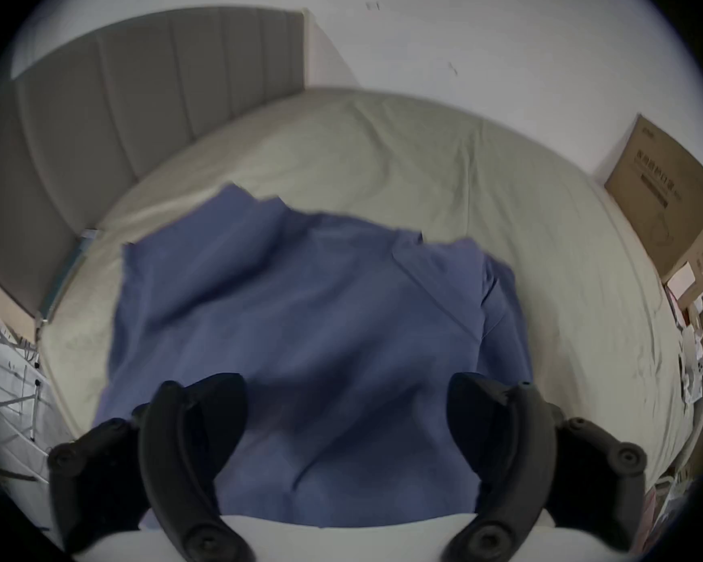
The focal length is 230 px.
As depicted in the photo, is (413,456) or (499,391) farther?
(413,456)

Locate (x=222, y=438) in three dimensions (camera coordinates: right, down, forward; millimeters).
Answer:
(-48, 60, 64)

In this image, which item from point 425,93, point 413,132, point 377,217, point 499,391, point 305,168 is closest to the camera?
point 499,391

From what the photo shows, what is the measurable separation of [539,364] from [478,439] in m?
0.142

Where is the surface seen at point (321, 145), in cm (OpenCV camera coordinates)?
(-4.7, -21.6, 32.2)

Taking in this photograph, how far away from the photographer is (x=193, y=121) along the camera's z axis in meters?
0.342

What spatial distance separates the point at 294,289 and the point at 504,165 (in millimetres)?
471

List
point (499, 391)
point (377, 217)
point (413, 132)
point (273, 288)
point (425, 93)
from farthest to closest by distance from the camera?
point (425, 93) → point (413, 132) → point (377, 217) → point (273, 288) → point (499, 391)

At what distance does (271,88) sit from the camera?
51.9 centimetres

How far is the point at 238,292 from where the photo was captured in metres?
0.155

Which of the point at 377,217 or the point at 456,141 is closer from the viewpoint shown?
the point at 377,217

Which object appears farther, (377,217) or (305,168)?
(305,168)

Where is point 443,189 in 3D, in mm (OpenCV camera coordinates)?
(121, -119, 269)

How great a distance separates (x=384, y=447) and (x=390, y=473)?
16 mm

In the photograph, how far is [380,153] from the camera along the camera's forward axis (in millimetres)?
314

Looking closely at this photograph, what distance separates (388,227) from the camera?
21.0 cm

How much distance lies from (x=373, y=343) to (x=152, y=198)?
355 mm

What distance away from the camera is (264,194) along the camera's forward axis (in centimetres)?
23.9

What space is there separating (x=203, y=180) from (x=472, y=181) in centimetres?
39.3

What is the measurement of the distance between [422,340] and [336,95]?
79.2cm

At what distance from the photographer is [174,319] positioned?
13.6 cm

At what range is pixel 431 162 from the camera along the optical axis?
312 mm

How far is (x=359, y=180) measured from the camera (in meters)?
0.264
